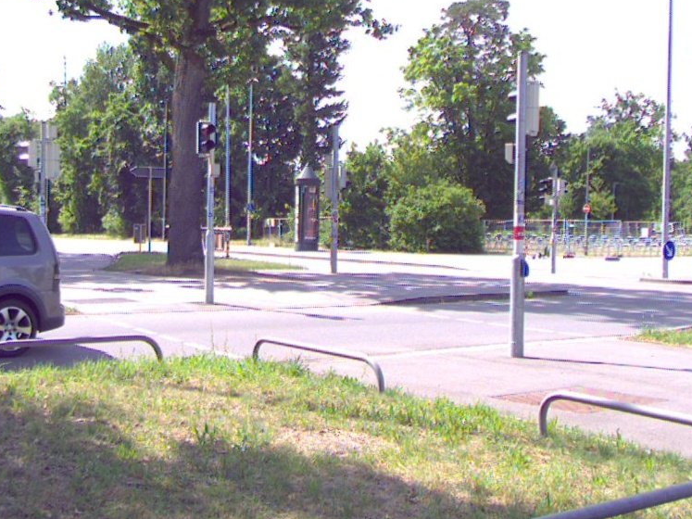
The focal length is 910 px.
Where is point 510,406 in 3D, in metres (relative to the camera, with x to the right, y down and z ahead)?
(1.24, 1.09, 7.40)

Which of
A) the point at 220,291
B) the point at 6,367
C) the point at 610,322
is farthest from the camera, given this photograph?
the point at 220,291

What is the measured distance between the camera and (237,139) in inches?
2888

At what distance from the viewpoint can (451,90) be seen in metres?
79.4

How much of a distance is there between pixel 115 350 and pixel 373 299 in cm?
787

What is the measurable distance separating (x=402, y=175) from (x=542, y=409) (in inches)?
2079

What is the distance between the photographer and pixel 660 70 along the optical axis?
29.5 meters

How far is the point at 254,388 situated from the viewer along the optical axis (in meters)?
7.54

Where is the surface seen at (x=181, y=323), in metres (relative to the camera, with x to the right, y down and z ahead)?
(-2.27, 0.86, 12.40)

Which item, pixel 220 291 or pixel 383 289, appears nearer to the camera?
pixel 220 291

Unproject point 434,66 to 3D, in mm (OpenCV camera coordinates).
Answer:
(7380, -16195, 81722)

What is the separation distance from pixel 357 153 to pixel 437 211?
7.55 metres

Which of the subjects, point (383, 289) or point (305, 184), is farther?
point (305, 184)

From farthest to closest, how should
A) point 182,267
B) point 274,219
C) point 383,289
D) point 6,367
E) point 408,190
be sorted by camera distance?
point 274,219 → point 408,190 → point 182,267 → point 383,289 → point 6,367

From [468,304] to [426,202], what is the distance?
39510mm

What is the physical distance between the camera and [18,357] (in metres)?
9.29

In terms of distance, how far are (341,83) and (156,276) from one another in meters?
53.9

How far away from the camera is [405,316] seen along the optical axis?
14670mm

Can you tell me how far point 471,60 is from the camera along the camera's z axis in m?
80.8

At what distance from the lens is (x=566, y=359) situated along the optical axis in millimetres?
10540

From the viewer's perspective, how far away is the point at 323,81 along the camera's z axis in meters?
70.5

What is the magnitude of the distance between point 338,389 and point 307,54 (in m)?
64.4

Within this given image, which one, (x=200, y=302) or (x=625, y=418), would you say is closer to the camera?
(x=625, y=418)
